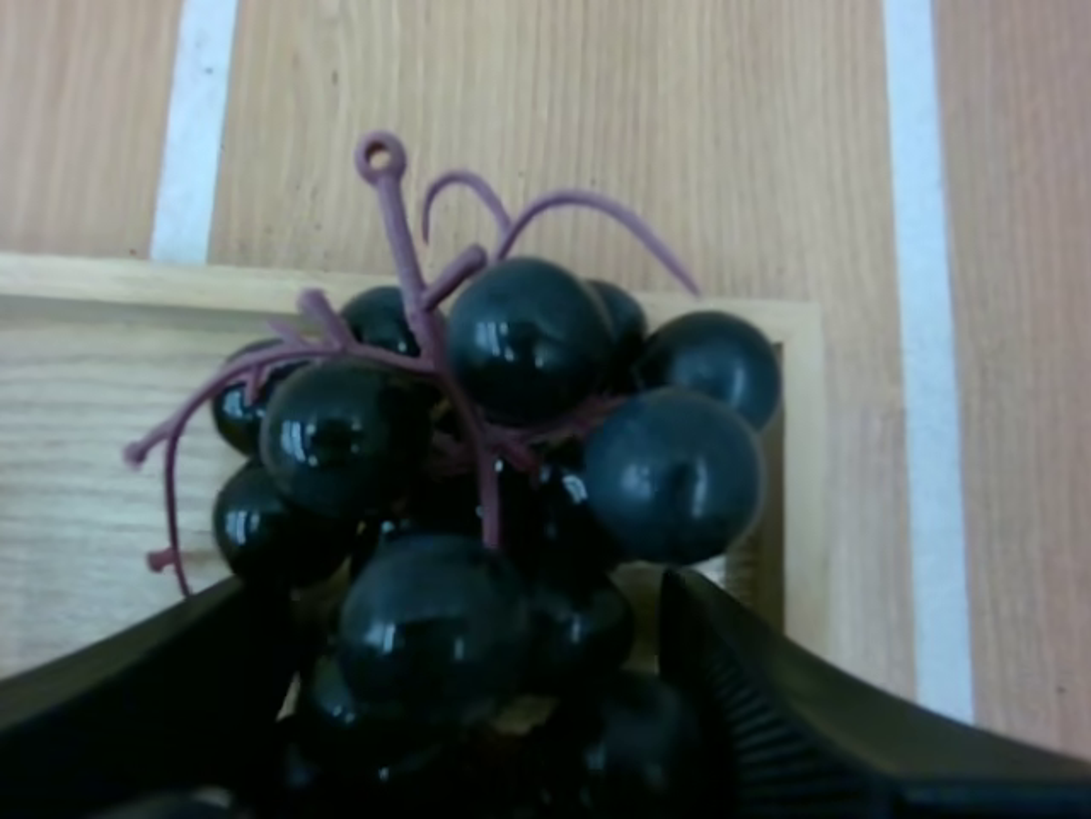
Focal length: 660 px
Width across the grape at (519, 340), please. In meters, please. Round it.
I'd say 0.02 meters.
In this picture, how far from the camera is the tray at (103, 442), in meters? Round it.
Around 0.13 meters.
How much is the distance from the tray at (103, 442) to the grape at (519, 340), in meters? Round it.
I get 0.10 meters.
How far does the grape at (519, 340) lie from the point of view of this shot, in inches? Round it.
It's about 3 inches away.
